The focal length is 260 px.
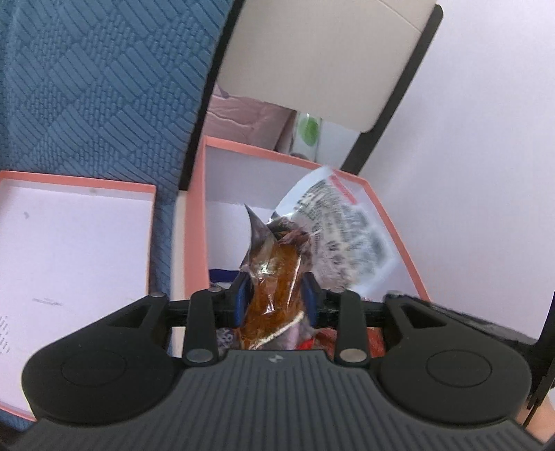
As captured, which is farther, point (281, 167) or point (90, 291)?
point (281, 167)

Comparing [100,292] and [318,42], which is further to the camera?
[318,42]

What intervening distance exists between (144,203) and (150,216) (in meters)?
0.026

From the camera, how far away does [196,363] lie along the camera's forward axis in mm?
59

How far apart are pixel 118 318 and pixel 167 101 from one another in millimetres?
280

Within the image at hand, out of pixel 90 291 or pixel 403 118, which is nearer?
pixel 90 291

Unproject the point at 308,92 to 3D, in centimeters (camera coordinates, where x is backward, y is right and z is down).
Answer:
(-35.6, 4.5, -20.2)

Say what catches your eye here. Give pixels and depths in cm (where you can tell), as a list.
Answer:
- clear snack bag (278, 274)
- pink-rimmed box (196, 222)
- blue patterned cloth (97, 90): 23.3 cm
- box lid (76, 243): 26.9 cm

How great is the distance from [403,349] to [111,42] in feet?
1.167

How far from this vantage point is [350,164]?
487mm

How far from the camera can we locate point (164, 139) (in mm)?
307

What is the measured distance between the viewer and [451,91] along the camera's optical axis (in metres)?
0.439

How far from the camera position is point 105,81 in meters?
0.229

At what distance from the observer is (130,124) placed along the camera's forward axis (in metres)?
0.279

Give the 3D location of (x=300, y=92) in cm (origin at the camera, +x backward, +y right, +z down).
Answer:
(-35.4, 3.3, -19.9)

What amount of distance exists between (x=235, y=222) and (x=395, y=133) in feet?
1.555

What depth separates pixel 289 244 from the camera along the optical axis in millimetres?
153

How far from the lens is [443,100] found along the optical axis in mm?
464
